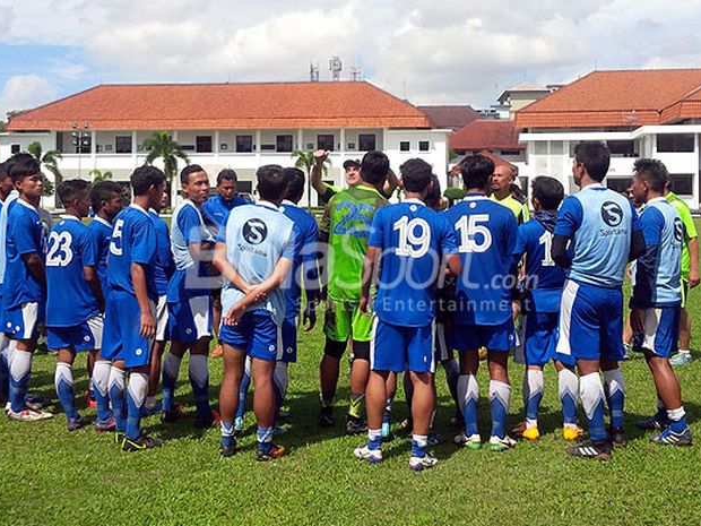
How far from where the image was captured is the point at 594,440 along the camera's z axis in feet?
18.7

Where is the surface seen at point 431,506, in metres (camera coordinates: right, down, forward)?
(0.52, 1.56, 4.78)

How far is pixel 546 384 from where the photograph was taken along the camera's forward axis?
26.4 ft

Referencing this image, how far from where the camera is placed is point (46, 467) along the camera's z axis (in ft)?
18.1

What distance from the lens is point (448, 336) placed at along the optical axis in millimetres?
6166

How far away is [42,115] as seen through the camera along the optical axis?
6173 centimetres

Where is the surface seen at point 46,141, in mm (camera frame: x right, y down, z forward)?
(-25014, -9968, 61576)

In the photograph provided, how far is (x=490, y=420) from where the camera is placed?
6781 mm

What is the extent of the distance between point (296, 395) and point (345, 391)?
51 centimetres

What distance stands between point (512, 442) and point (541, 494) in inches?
41.3

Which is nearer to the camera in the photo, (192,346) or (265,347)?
(265,347)

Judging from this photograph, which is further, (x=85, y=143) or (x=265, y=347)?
(x=85, y=143)

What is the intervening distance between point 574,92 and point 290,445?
206 feet

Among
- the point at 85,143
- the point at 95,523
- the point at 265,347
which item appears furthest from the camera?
the point at 85,143

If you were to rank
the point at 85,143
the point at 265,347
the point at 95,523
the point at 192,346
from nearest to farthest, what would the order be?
the point at 95,523 < the point at 265,347 < the point at 192,346 < the point at 85,143

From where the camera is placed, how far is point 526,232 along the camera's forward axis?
6242 millimetres

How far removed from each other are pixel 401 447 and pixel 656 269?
8.34ft

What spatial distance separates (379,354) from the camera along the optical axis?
5.58 meters

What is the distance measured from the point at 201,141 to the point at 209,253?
57638mm

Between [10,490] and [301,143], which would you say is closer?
[10,490]

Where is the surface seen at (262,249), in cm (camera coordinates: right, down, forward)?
(-65, -10, 551)

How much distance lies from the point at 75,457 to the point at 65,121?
200ft

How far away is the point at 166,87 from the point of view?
65612 mm
